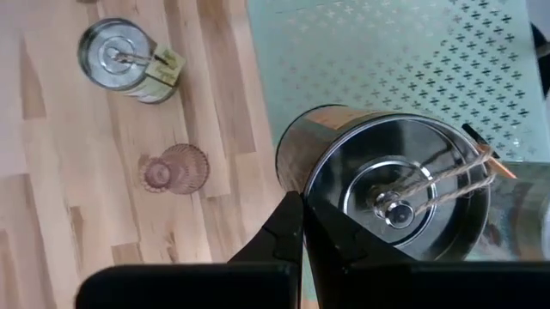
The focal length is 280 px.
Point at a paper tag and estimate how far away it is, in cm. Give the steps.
Location: (165, 72)
Edge pixels: (159, 79), (172, 51)
Size in the image = sqrt((172 - 159)^2 + (79 - 51)^2) = 31 px
Real size ≈ 3.5 cm
Distance = focal length * real size / size in the image = 280 * 3.5 / 31 = 31.6 cm
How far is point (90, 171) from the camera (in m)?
0.38
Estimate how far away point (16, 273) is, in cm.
38.0
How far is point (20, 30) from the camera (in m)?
0.38
